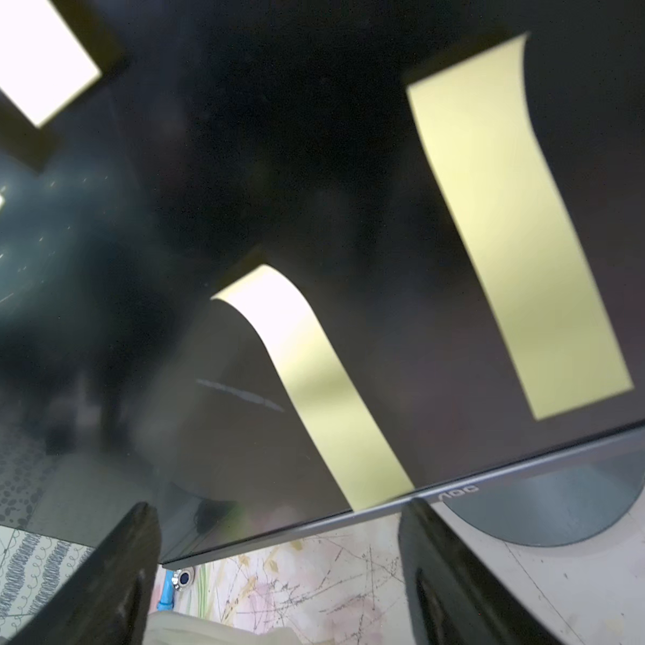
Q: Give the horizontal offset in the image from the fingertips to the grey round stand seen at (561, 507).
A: It's 23.7 cm right.
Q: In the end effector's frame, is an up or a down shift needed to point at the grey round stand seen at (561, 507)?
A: It's down in the gripper's frame.
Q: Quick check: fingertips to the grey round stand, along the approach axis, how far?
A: 14.3 cm.
